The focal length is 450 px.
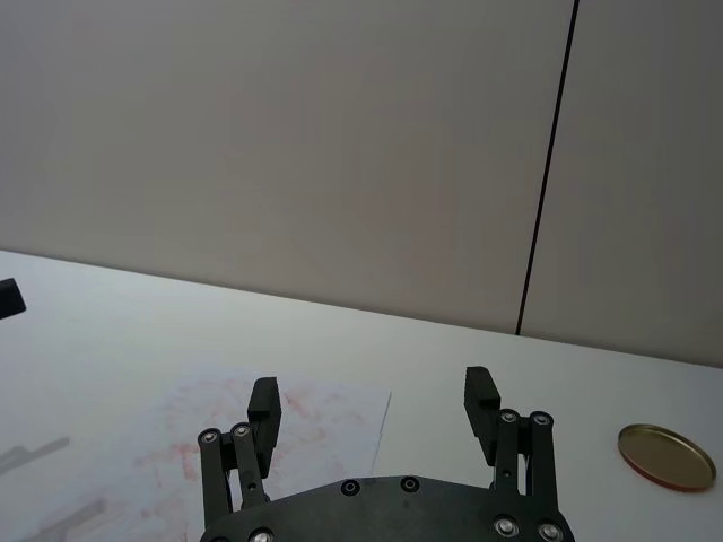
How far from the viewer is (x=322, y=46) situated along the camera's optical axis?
0.461 m

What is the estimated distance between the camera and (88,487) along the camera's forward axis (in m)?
0.302

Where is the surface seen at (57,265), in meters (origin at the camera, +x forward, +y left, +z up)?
(0.636, 0.444, 0.007)

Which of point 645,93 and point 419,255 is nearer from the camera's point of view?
point 645,93

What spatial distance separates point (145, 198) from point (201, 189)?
0.090 metres

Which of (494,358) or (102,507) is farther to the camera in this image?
(494,358)

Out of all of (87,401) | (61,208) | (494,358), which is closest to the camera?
(87,401)

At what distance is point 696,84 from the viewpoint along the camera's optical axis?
0.397 metres

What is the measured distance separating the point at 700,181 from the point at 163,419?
0.549 metres

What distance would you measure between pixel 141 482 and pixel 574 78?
0.498 meters

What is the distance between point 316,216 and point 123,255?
0.306 metres

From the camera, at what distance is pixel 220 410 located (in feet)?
1.224

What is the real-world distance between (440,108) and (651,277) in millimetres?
299

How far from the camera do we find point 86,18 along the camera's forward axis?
0.504 metres

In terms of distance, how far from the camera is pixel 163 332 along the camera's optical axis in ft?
1.570

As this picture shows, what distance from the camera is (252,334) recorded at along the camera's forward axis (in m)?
0.485

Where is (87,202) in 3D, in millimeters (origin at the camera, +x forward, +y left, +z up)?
(616, 387, 96)

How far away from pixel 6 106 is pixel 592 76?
70.3cm

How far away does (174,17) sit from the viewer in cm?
48.0

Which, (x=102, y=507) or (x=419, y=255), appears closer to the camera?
(x=102, y=507)

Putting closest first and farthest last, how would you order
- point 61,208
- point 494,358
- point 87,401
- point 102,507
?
1. point 102,507
2. point 87,401
3. point 494,358
4. point 61,208

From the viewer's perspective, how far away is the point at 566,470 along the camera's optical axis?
339mm

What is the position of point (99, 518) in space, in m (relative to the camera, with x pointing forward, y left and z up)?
(0.283, 0.170, -0.160)
